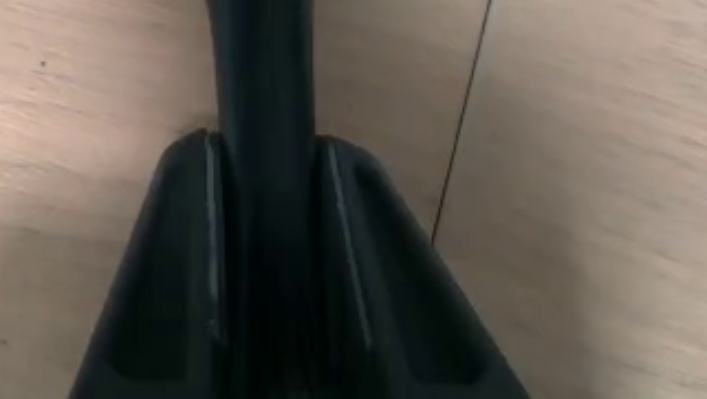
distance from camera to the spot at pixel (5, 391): 13 centimeters
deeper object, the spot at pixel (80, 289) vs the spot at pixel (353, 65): the spot at pixel (353, 65)
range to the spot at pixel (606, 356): 15 centimeters
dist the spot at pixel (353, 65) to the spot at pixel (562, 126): 5 centimeters
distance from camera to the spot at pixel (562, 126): 17 centimeters
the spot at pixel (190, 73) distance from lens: 15 centimeters
